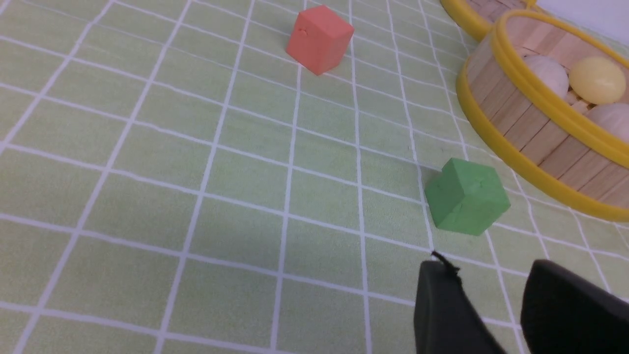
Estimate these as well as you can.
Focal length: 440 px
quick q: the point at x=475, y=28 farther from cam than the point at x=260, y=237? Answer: yes
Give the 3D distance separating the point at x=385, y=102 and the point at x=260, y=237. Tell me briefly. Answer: They're about 7.4 inches apart.
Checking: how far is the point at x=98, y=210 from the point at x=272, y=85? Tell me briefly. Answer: I'd say 6.3 inches.
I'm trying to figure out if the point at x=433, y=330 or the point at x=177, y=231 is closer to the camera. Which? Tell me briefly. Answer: The point at x=433, y=330, I think.
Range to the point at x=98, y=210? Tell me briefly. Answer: Estimated at 8.3 inches.
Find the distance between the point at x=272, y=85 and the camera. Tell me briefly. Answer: Maybe 12.9 inches.
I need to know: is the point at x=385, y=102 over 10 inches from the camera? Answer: yes
